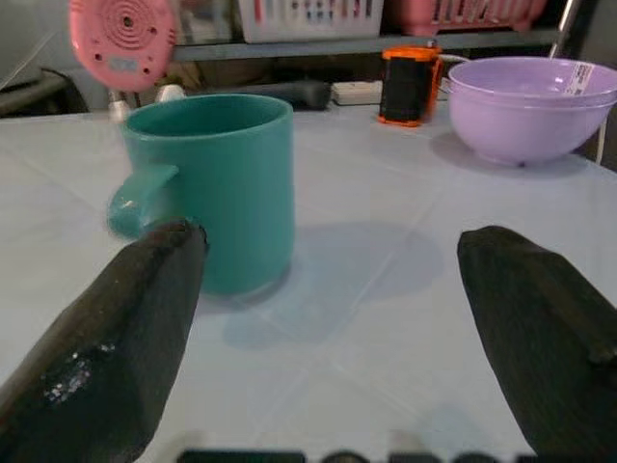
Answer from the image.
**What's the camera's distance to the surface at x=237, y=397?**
6.4 inches

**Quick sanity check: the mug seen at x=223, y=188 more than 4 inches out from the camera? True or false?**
true

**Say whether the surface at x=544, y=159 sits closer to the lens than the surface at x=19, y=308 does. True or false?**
false

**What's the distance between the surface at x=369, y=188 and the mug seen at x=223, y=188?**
7.5 inches

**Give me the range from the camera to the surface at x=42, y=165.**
16.3 inches

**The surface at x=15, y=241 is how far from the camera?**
10.9 inches

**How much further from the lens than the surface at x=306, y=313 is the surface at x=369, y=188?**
5.2 inches

